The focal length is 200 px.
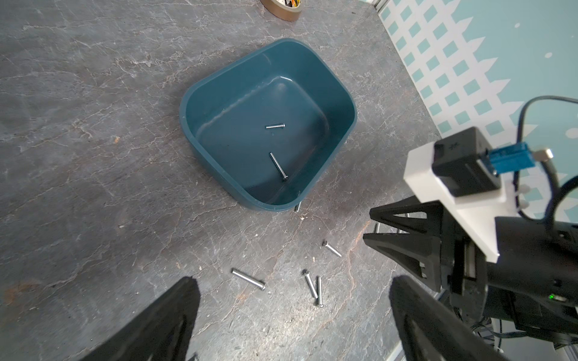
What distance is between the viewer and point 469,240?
6.57 inches

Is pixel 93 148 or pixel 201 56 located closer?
pixel 93 148

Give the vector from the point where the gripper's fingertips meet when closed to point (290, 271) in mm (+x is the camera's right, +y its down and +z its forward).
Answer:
(-1, 66, 163)

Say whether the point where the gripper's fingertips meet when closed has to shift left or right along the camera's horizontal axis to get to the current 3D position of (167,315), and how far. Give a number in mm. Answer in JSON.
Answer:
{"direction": "left", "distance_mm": 46}

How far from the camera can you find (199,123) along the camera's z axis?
0.256m

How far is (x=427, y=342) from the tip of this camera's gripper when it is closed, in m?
0.056

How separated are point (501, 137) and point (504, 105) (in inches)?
2.96

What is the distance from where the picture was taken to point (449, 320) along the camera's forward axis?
0.221 feet

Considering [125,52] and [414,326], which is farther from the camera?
[125,52]

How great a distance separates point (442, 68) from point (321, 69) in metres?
0.498

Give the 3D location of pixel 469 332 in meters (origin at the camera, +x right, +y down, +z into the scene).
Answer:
(0.056, 0.046, 0.063)

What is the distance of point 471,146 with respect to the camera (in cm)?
12.5

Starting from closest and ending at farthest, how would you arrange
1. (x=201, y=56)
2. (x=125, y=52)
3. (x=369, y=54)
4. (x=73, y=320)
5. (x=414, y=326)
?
(x=414, y=326) → (x=73, y=320) → (x=125, y=52) → (x=201, y=56) → (x=369, y=54)

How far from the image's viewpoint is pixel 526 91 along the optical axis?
479 mm

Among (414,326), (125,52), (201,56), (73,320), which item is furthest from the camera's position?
(201,56)

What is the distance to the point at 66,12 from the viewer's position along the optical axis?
235mm

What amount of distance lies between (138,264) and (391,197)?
0.399m

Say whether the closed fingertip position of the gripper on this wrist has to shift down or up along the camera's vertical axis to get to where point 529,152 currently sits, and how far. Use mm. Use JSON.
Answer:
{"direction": "up", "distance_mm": 62}

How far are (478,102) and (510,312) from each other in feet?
1.571

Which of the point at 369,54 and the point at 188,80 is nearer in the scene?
the point at 188,80

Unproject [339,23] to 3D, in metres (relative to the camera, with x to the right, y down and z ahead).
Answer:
(0.124, -0.365, 0.516)

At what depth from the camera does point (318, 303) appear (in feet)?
0.859

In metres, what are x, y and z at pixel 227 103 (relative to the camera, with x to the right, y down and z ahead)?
(-0.090, -0.095, 0.284)

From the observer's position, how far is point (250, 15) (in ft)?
1.230

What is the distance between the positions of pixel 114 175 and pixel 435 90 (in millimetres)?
793

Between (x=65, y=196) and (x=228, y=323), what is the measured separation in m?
0.194

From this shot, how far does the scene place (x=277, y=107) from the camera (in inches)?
12.98
